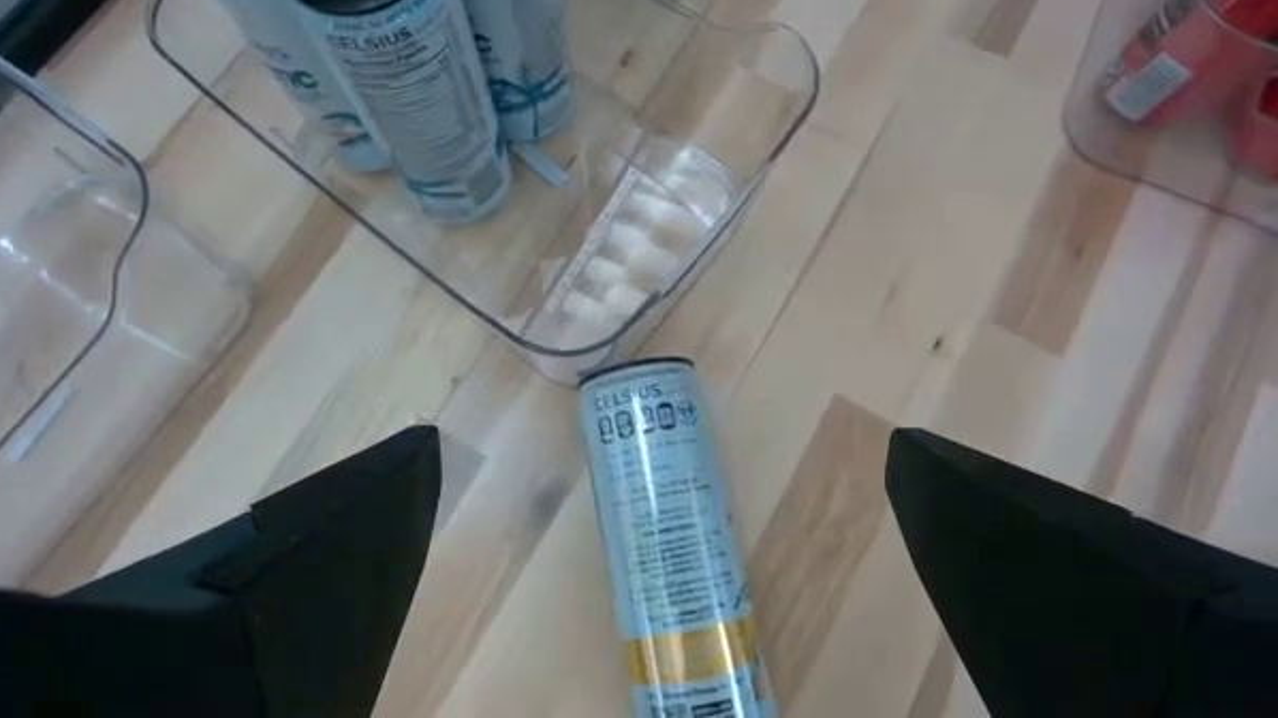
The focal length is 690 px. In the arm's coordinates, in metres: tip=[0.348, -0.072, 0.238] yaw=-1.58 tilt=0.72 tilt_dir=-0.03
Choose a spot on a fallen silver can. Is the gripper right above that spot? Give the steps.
Fallen silver can: at (663, 526)
Spot straight below the gripper: (617, 554)
Gap right in the picture ≈ 0.018 m
Gap up in the picture ≈ 0.009 m
Picture right, in the arm's axes = (cos(yaw), sin(yaw)) = (cos(-1.58), sin(-1.58)) = (-0.009, -1.000)
Picture up, in the arm's axes = (-sin(yaw), cos(yaw)) = (1.000, -0.009)
Move = gap right × picture right + gap up × picture up = 0.018 × (-0.009, -1.000) + 0.009 × (1.000, -0.009) = (0.009, -0.018) m
Goal = tip + move = (0.348, -0.072) + (0.009, -0.018) = (0.357, -0.090) m
Distance to move = √(0.009² + (-0.018)²) = 0.02012 m
Lined up (within 0.02 m)? 0.02012 ≥ 0.02, so no
